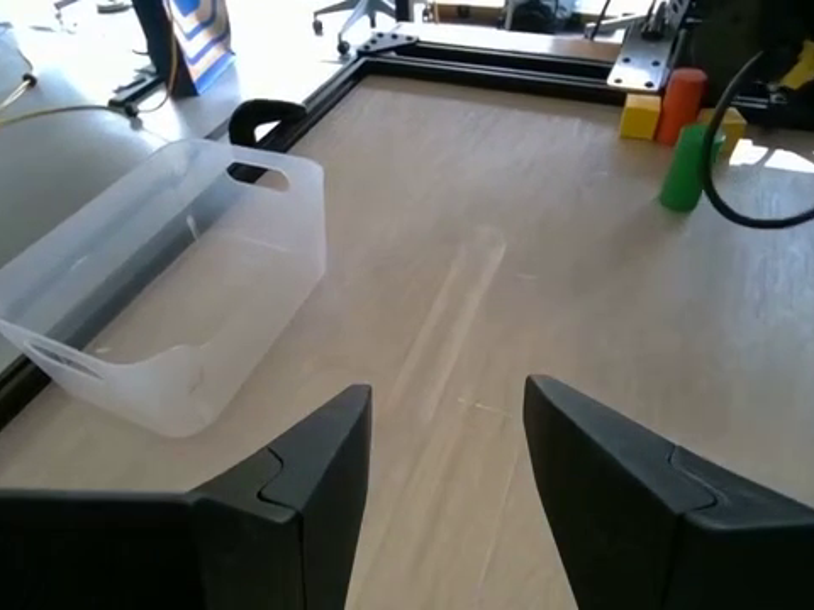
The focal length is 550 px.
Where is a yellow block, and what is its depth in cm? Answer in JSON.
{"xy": [641, 104], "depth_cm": 50.9}
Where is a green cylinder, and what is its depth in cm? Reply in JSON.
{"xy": [684, 187], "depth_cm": 43.4}
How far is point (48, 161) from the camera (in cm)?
227.6
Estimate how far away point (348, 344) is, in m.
0.373
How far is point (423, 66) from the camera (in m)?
0.637
